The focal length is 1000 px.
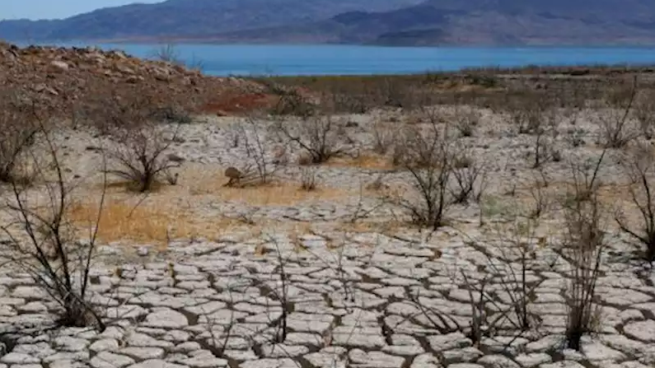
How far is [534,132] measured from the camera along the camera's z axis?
17.5 metres

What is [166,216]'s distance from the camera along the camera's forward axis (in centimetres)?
954

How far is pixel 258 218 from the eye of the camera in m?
9.42

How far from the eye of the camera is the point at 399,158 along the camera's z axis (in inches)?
524

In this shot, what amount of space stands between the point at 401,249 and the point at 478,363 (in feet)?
8.78

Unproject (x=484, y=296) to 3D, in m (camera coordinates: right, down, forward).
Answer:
(1.02, 0.73, 6.43)

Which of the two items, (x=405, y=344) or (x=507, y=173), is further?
(x=507, y=173)

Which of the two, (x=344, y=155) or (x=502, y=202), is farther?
(x=344, y=155)

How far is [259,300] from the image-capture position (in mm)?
6469

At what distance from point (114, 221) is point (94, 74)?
13880mm

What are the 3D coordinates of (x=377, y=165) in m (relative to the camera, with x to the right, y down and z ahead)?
(0.69, -0.25, 13.70)

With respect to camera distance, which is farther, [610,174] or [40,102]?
[40,102]

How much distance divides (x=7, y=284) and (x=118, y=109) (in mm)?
10289

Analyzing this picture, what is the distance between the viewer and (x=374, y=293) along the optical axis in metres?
6.63

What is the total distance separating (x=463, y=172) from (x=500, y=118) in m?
8.39

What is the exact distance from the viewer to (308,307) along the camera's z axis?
6302 millimetres

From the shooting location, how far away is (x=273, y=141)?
1649 cm

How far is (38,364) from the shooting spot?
535 centimetres

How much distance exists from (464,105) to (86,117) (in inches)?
372

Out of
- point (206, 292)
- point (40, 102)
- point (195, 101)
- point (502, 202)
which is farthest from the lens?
point (195, 101)

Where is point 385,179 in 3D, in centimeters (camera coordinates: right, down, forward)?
(71, -5, 1215)

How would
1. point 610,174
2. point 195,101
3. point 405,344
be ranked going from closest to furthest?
point 405,344 < point 610,174 < point 195,101

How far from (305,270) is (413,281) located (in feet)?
2.70
